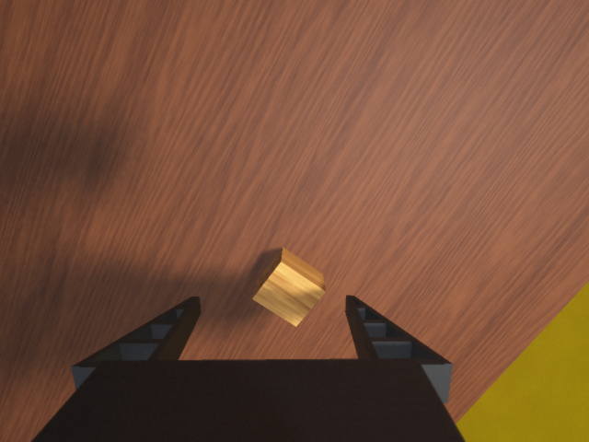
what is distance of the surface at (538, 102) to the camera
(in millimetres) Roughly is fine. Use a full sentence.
The image puts the surface at (538, 102) at a depth of 157 mm.

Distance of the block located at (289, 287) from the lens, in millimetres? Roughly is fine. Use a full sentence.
The distance from the camera to the block located at (289, 287) is 164 mm.

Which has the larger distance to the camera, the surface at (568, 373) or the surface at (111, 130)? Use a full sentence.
Checking the surface at (568, 373) against the surface at (111, 130), the farther from the camera turns out to be the surface at (568, 373).

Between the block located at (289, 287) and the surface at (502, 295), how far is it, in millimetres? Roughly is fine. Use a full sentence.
The vector from the surface at (502, 295) to the block located at (289, 287) has a length of 129 mm.

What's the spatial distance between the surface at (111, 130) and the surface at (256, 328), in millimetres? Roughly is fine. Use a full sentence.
The real-world distance between the surface at (111, 130) and the surface at (256, 328) is approximately 137 mm.

